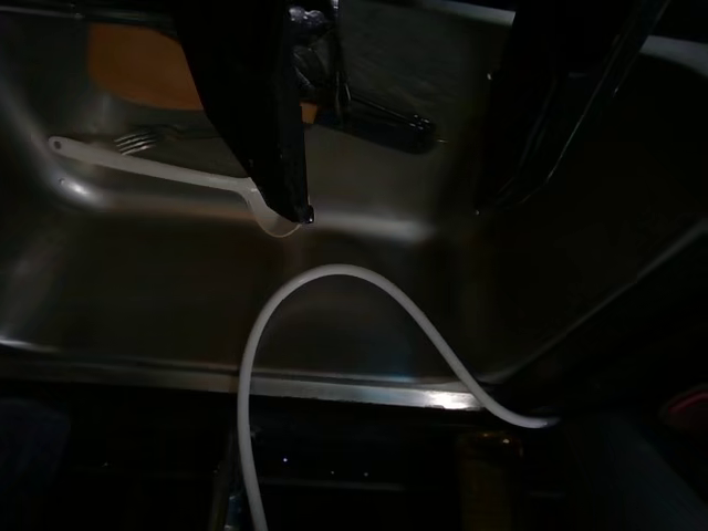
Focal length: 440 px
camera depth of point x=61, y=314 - 17.4 inches
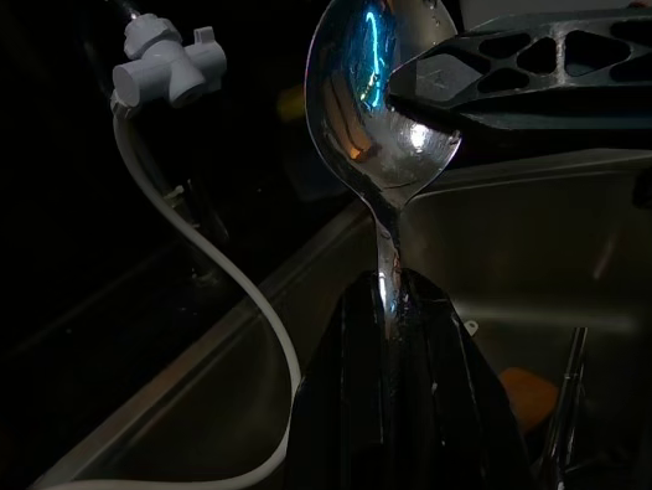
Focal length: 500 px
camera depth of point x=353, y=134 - 4.7 inches
